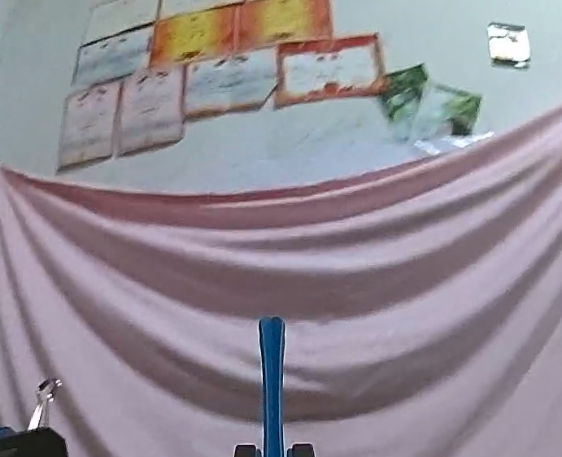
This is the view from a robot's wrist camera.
Need depth of the spot at pixel column 7, row 0 from the camera. I need it in mm. Answer: About 1684 millimeters from the camera.
Is the spot at pixel column 267, row 282 in front of the spot at pixel column 368, row 4, as seen from the camera? Write 1 for yes and 0 for no. Answer: 1
Which of the spot at pixel column 6, row 110 or the spot at pixel column 368, row 211 is the shorter distance from the camera? Answer: The spot at pixel column 368, row 211 is the nearer one.
How far is the spot at pixel column 126, row 189 from me, looking through this camera? I need it in mm. Answer: 1179 millimeters or so.
Need depth of the spot at pixel column 411, row 163 from the camera. I need it in mm. Answer: It's 1074 millimeters away.
In the actual world, the spot at pixel column 368, row 211 is how far from the spot at pixel column 6, row 110? I need it in mm. Answer: My estimate is 1258 millimeters.
